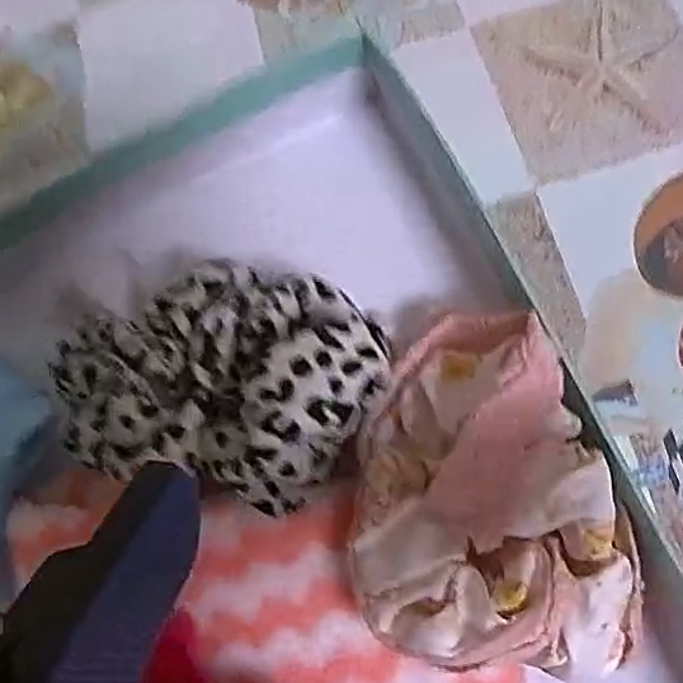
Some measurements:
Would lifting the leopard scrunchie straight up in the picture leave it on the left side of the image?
Yes.
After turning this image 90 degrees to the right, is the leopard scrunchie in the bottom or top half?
Top.
